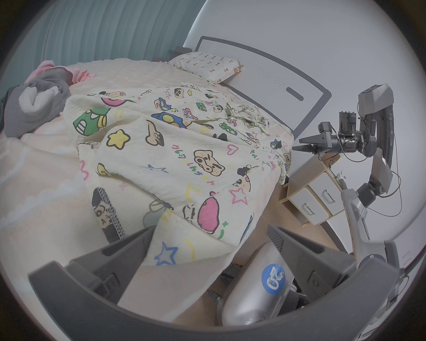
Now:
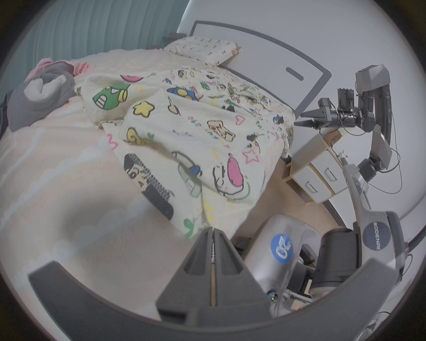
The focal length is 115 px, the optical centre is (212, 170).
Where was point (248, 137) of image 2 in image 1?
[239, 170]
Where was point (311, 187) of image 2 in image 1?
[308, 209]
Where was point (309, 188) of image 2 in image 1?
[306, 210]
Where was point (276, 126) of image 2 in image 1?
[272, 154]
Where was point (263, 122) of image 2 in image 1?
[258, 151]
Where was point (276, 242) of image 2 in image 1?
[267, 273]
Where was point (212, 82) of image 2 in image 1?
[210, 101]
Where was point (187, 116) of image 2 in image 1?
[171, 145]
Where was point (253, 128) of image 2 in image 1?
[247, 158]
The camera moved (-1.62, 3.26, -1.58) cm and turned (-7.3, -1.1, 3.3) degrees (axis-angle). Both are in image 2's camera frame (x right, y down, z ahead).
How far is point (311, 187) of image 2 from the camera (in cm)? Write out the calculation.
Same point in image 1: (308, 209)
Lens distortion: too large to triangulate
Estimated depth ≈ 72.0 cm
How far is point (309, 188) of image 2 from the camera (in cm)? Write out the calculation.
Same point in image 1: (306, 210)
Lens distortion: too large to triangulate
Estimated depth ≈ 73.2 cm
